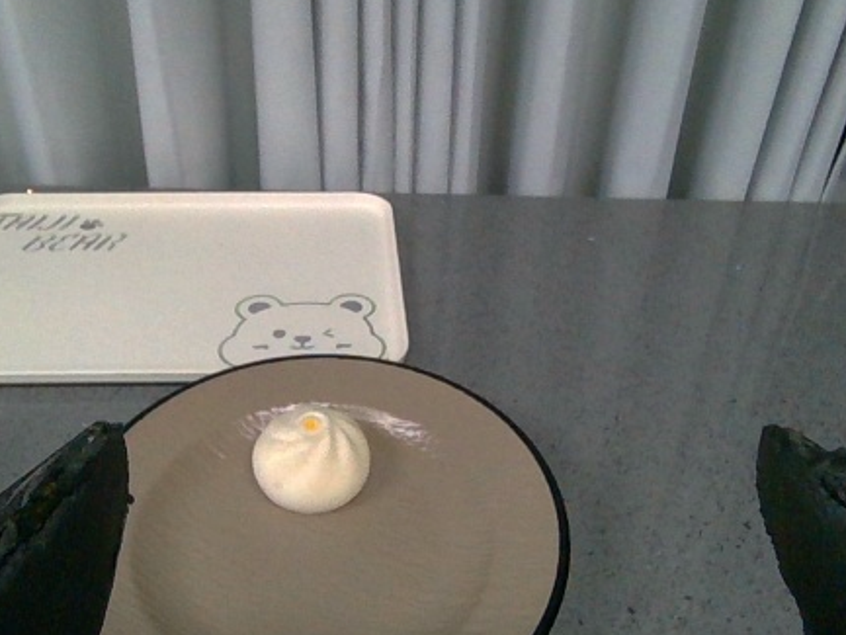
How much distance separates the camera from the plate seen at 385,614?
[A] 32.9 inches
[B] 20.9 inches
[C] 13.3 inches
C
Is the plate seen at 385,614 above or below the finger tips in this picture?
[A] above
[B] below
B
